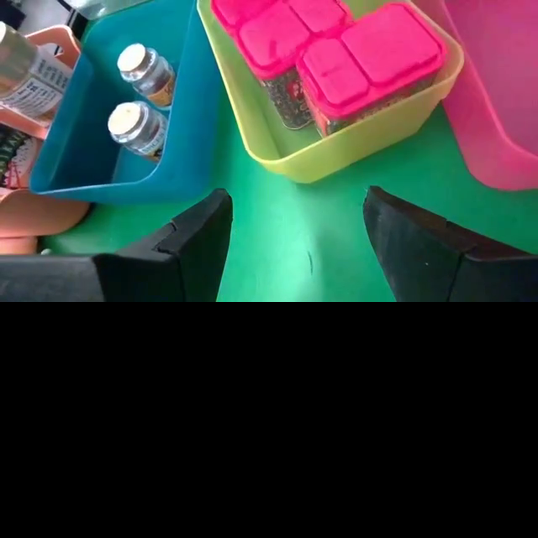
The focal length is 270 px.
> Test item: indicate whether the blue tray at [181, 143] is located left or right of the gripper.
left
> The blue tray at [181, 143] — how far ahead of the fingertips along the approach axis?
roughly 8.9 cm
